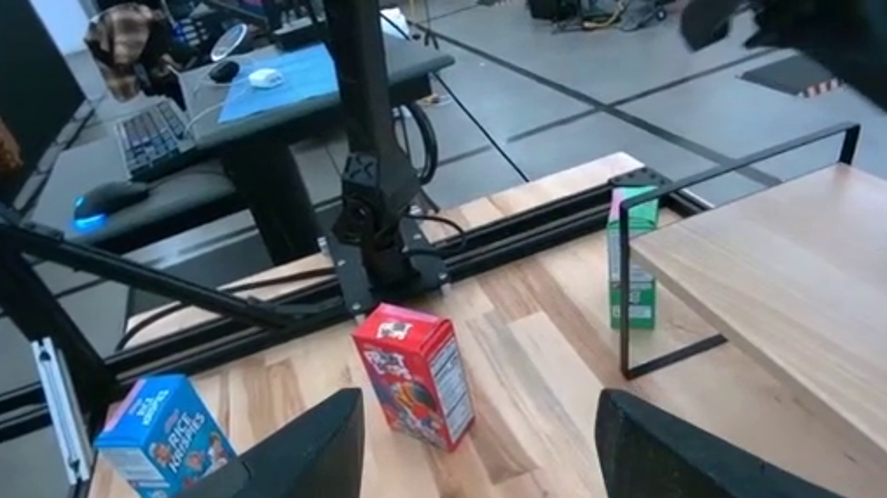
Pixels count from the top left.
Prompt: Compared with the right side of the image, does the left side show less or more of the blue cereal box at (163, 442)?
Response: more

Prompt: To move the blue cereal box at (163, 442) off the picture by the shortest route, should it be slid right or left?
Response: left

